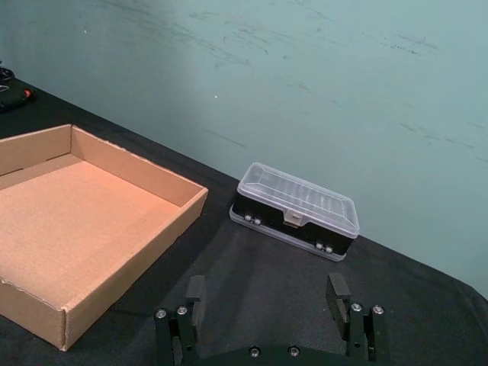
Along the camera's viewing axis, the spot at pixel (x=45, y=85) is 88.9 cm out.
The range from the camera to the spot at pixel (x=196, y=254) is 30.9 cm.
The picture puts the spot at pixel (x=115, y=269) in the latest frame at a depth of 21.0 cm.
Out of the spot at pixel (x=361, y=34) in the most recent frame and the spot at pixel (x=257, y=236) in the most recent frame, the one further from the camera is the spot at pixel (x=361, y=34) in the most recent frame.
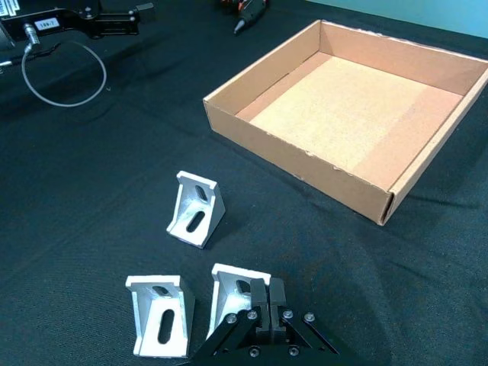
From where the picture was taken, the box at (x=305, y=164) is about 25.2 cm away.
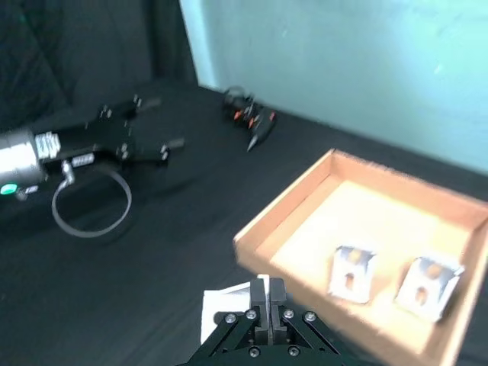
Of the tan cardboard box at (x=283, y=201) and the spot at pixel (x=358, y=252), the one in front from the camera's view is the spot at pixel (x=358, y=252).
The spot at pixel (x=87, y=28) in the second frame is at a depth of 31.8 cm.
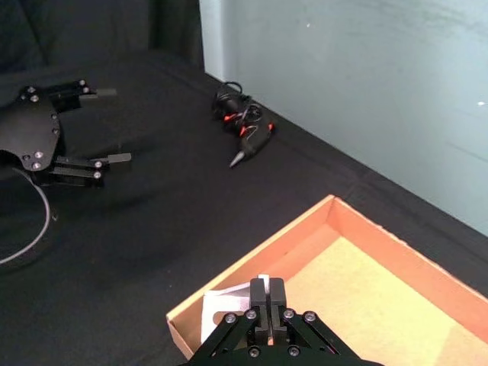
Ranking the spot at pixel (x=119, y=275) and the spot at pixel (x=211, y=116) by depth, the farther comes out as the spot at pixel (x=211, y=116).
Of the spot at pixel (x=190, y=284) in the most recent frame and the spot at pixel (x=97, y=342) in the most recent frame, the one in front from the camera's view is the spot at pixel (x=97, y=342) in the most recent frame.
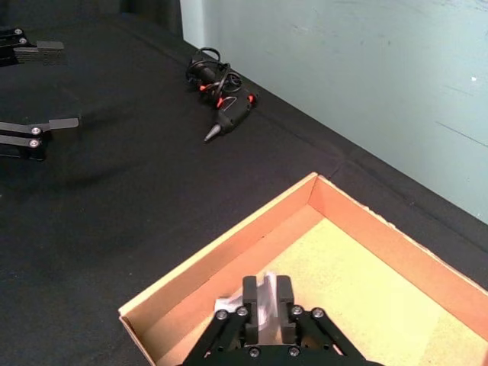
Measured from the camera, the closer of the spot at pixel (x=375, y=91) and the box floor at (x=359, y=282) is the box floor at (x=359, y=282).
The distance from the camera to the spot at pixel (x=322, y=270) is 25.7 cm.
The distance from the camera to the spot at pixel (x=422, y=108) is 56.0 cm.
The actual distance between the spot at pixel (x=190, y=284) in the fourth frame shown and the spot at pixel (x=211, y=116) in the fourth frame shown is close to 29.7 cm.
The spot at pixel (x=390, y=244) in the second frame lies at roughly 22.4 cm from the camera.
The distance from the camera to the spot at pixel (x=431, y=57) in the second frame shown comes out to 31.5 cm.
